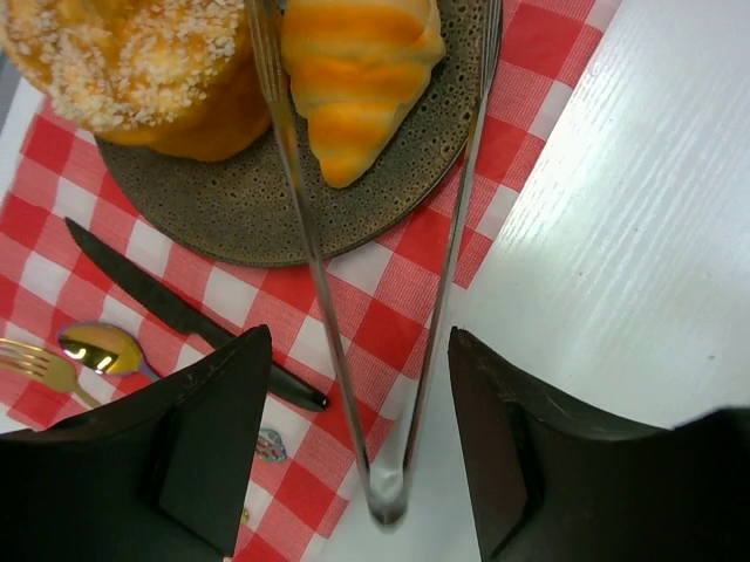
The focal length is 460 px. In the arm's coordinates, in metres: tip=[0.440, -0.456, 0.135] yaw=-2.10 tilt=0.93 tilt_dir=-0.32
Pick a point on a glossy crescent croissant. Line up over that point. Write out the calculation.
Glossy crescent croissant: pixel (360, 57)
Going straight down, the gripper lands at: (416, 320)
Offset right in the image ~ -0.014 m
Offset up in the image ~ 0.118 m
Image right, in the arm's axes = (cos(yaw), sin(yaw)) = (cos(-2.10), sin(-2.10)) = (-0.505, -0.863)
Image up, in the arm's axes = (-sin(yaw), cos(yaw)) = (0.863, -0.505)
Move = offset right * image right + offset up * image up = -0.014 * (-0.505, -0.863) + 0.118 * (0.863, -0.505) = (0.109, -0.048) m
Target = tip + move = (0.440, -0.456) + (0.109, -0.048) = (0.549, -0.504) m
Length of the move = sqrt(0.109**2 + (-0.048)**2) = 0.119 m
Lined up to begin with (within 0.02 m)? 0.119 >= 0.02, so no
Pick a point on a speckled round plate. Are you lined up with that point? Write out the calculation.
Speckled round plate: pixel (227, 210)
Going straight down, the gripper lands at: (416, 320)
Offset right in the image ~ -0.108 m
Offset up in the image ~ 0.064 m
Image right, in the arm's axes = (cos(yaw), sin(yaw)) = (cos(-2.10), sin(-2.10)) = (-0.505, -0.863)
Image up, in the arm's axes = (-sin(yaw), cos(yaw)) = (0.863, -0.505)
Move = offset right * image right + offset up * image up = -0.108 * (-0.505, -0.863) + 0.064 * (0.863, -0.505) = (0.110, 0.061) m
Target = tip + move = (0.440, -0.456) + (0.110, 0.061) = (0.550, -0.395) m
Length of the move = sqrt(0.110**2 + 0.061**2) = 0.126 m
Lined up (within 0.02 m)? 0.126 >= 0.02, so no
